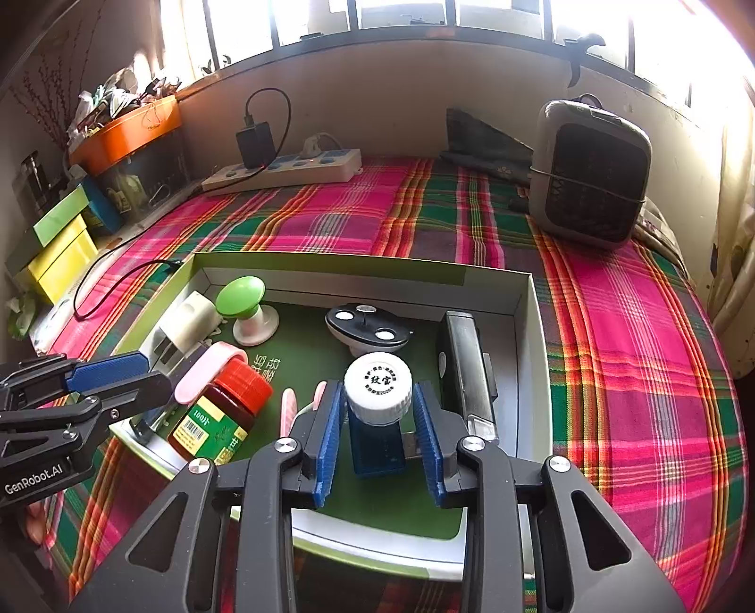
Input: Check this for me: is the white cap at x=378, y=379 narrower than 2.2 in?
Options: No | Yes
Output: Yes
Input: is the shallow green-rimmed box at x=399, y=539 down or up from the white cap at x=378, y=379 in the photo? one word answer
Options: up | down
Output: down
